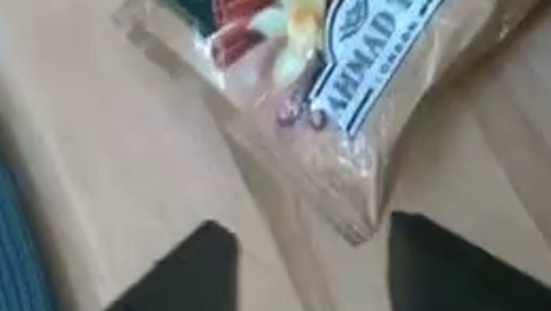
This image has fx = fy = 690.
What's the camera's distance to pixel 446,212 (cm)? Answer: 11.7
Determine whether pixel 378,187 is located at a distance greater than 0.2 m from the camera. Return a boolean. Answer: false
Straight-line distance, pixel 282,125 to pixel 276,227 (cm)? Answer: 2.0
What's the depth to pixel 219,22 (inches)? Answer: 5.3
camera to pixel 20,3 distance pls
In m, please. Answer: 0.177
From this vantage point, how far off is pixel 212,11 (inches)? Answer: 5.4
